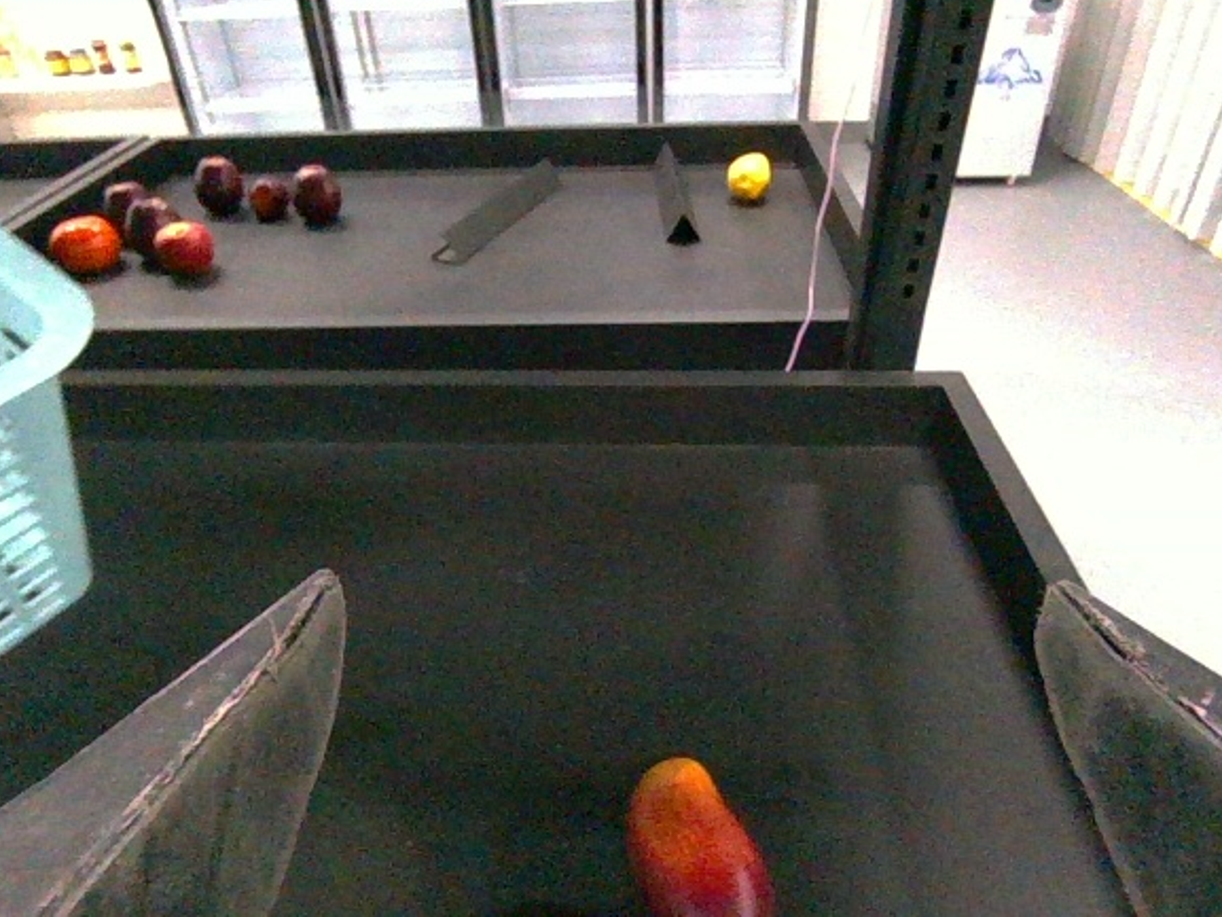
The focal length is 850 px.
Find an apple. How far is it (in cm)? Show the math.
Location: (219, 185)
Endpoints: (218, 155), (218, 217)
Size in the image = 217 - 155 = 62 px
Real size ≈ 9.8 cm
Depth = focal length · real size / size in the image = 850 · 9.8 / 62 = 134.4 cm
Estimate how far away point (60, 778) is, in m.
0.065
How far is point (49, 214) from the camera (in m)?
1.231
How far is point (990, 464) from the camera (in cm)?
68.1
